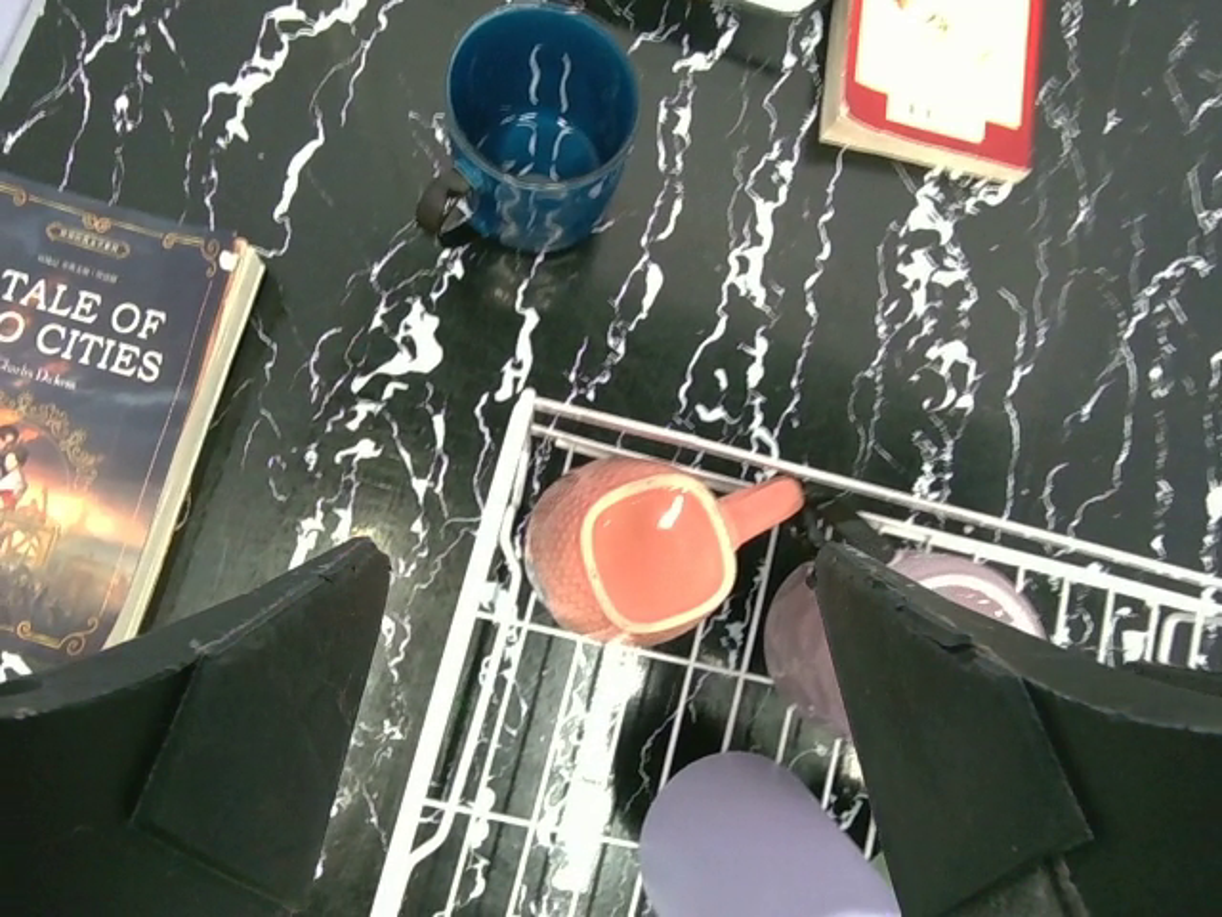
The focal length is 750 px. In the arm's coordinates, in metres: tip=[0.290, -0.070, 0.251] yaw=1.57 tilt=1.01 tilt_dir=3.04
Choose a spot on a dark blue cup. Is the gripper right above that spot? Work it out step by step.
Dark blue cup: at (541, 119)
Spot straight below the gripper: (560, 563)
Offset right in the image ≈ -0.005 m
Offset up in the image ≈ 0.236 m
Image right, in the arm's axes = (cos(yaw), sin(yaw)) = (cos(1.57), sin(1.57)) = (0.001, 1.000)
Image up, in the arm's axes = (-sin(yaw), cos(yaw)) = (-1.000, 0.001)
Move = offset right * image right + offset up * image up = -0.005 * (0.001, 1.000) + 0.236 * (-1.000, 0.001) = (-0.236, -0.005) m
Target = tip + move = (0.290, -0.070) + (-0.236, -0.005) = (0.054, -0.075) m
Distance to move = sqrt((-0.236)^2 + (-0.005)^2) = 0.236 m
Lined up (within 0.02 m)? 0.236 >= 0.02, so no
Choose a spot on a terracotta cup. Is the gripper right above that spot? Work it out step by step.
Terracotta cup: at (640, 554)
Spot straight below the gripper: (560, 563)
Offset right in the image ≈ 0.025 m
Offset up in the image ≈ 0.003 m
Image right, in the arm's axes = (cos(yaw), sin(yaw)) = (cos(1.57), sin(1.57)) = (0.001, 1.000)
Image up, in the arm's axes = (-sin(yaw), cos(yaw)) = (-1.000, 0.001)
Move = offset right * image right + offset up * image up = 0.025 * (0.001, 1.000) + 0.003 * (-1.000, 0.001) = (-0.003, 0.025) m
Target = tip + move = (0.290, -0.070) + (-0.003, 0.025) = (0.287, -0.045) m
Distance to move = sqrt((-0.003)^2 + 0.025^2) = 0.025 m
Lined up (within 0.02 m)? 0.025 >= 0.02, so no
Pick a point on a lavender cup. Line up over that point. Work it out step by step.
Lavender cup: at (755, 841)
Spot straight below the gripper: (560, 563)
Offset right in the image ≈ 0.079 m
Offset up in the image ≈ -0.105 m
Image right, in the arm's axes = (cos(yaw), sin(yaw)) = (cos(1.57), sin(1.57)) = (0.001, 1.000)
Image up, in the arm's axes = (-sin(yaw), cos(yaw)) = (-1.000, 0.001)
Move = offset right * image right + offset up * image up = 0.079 * (0.001, 1.000) + (-0.105) * (-1.000, 0.001) = (0.105, 0.079) m
Target = tip + move = (0.290, -0.070) + (0.105, 0.079) = (0.395, 0.009) m
Distance to move = sqrt(0.105^2 + 0.079^2) = 0.131 m
Lined up to begin with (within 0.02 m)? 0.131 >= 0.02, so no
